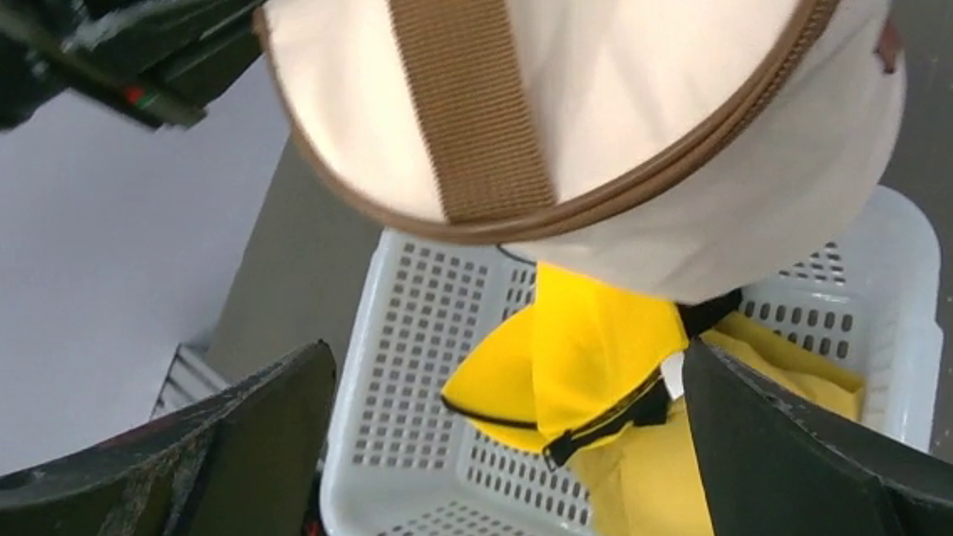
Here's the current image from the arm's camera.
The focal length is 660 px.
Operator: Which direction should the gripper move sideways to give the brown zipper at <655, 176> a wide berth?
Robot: left
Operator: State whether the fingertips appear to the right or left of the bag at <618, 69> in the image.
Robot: left
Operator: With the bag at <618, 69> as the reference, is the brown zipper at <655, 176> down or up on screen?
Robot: down
